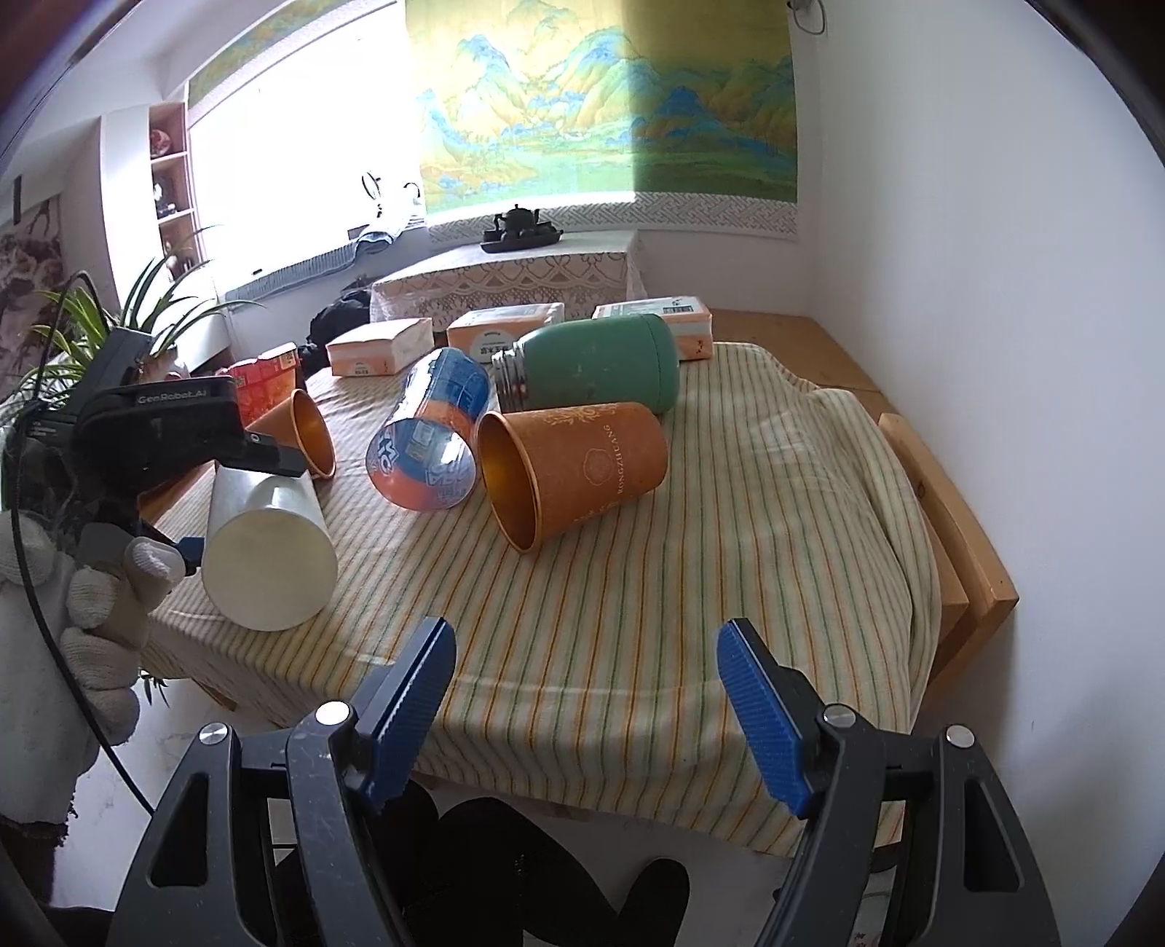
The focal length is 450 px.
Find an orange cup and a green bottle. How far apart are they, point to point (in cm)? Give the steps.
Orange cup: at (555, 468), depth ≈ 19.8 cm
Green bottle: at (588, 360), depth ≈ 28.7 cm
Gap in the image plane ≈ 8.1 cm
Depth gap = 28.7 − 19.8 = 8.9 cm
Distance = √(gap in the image plane² + depth gap²) = √(8.1² + 8.9²) = 12.0 cm
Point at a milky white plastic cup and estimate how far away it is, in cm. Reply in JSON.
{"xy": [269, 557], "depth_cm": 17.3}
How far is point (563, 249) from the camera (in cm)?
104.6
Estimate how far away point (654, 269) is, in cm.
156.5
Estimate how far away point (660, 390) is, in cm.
30.0
